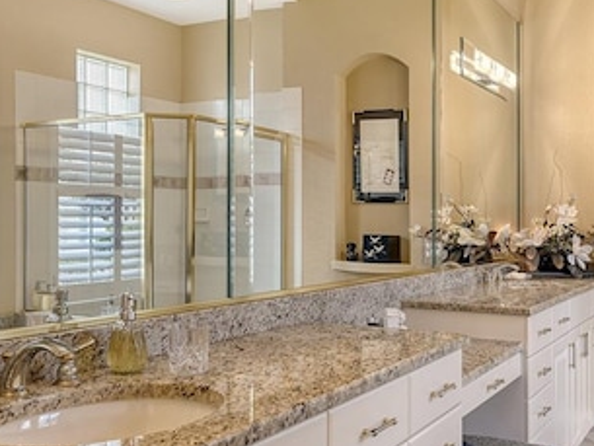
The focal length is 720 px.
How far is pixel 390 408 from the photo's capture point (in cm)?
162

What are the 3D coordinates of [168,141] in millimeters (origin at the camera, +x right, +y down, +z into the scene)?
(-334, -215, 1948)

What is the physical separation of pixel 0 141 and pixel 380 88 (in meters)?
1.81

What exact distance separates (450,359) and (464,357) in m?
0.44

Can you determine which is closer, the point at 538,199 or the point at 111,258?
the point at 111,258

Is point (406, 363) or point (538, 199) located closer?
point (406, 363)

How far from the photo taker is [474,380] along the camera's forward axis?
217 centimetres

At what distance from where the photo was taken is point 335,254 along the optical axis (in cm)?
264

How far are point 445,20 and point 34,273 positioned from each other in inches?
97.7

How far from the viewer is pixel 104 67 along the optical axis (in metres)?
1.75

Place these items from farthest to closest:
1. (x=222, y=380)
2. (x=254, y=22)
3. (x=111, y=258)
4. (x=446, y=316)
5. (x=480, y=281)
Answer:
(x=480, y=281), (x=446, y=316), (x=254, y=22), (x=111, y=258), (x=222, y=380)

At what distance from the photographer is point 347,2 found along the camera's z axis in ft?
8.93

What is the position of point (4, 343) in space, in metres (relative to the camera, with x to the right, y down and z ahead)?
(-0.56, 0.23, 1.46)

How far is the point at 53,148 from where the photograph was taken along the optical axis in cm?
163

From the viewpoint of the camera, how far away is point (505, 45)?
4.26 meters

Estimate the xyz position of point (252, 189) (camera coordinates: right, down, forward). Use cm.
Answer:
(-13, -10, 224)

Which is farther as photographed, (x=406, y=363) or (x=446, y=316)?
(x=446, y=316)

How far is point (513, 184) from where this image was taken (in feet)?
14.3

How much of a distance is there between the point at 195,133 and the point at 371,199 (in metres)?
1.08

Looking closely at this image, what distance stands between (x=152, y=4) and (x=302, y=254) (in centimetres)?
95

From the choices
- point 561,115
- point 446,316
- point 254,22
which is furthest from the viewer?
point 561,115

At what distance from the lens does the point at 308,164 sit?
8.20ft

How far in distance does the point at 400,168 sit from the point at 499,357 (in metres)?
1.07
